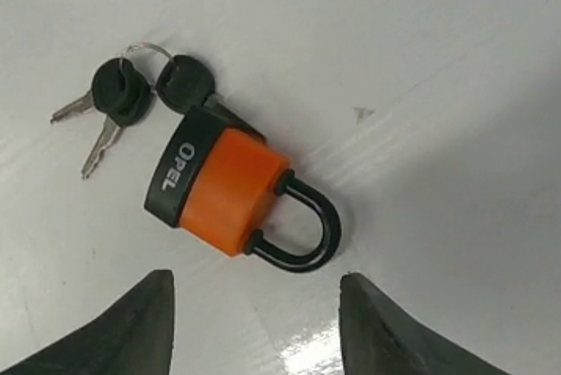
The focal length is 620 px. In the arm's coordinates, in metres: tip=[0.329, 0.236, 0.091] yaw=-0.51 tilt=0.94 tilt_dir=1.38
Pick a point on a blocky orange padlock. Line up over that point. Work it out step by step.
Blocky orange padlock: pixel (217, 184)
Where the gripper would land: (350, 262)
Error right in the image ≈ -0.042 m
Error up in the image ≈ 0.029 m
Image right, in the arm's axes = (cos(yaw), sin(yaw)) = (cos(-0.51), sin(-0.51)) = (0.873, -0.488)
Image up, in the arm's axes = (-sin(yaw), cos(yaw)) = (0.488, 0.873)
Move = error right * image right + error up * image up = -0.042 * (0.873, -0.488) + 0.029 * (0.488, 0.873) = (-0.023, 0.046) m
Target = tip + move = (0.329, 0.236) + (-0.023, 0.046) = (0.306, 0.282) m
Length of the move = sqrt((-0.023)^2 + 0.046^2) = 0.051 m
Already lined up (within 0.02 m)? 0.051 >= 0.02, so no
